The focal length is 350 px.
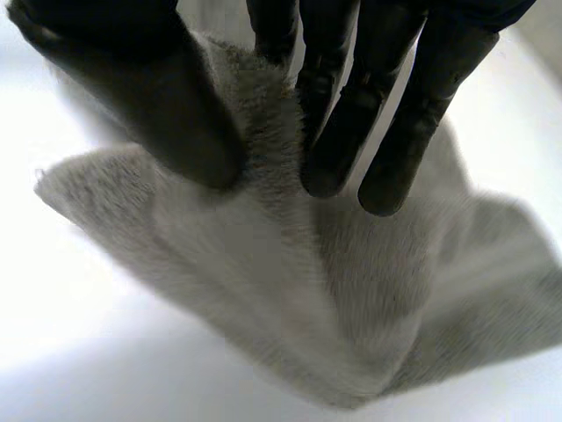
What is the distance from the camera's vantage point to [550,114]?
1.657 ft

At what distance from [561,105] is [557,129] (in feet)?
0.248

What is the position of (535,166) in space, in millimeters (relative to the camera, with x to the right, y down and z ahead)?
(319, -51, 424)

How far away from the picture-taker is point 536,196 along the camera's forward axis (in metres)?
0.398

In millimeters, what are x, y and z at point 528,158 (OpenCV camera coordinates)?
(312, -62, 428)

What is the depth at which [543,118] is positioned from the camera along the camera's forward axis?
1.610ft

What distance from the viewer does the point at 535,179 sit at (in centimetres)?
41.2

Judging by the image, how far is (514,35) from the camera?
60.2 cm

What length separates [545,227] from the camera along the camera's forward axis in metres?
0.379

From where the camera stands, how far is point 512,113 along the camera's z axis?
1.527 ft

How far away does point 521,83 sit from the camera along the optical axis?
0.522 m

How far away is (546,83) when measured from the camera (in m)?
0.552

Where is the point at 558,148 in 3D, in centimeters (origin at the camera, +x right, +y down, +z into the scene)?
(38.1, -8.1, 46.6)
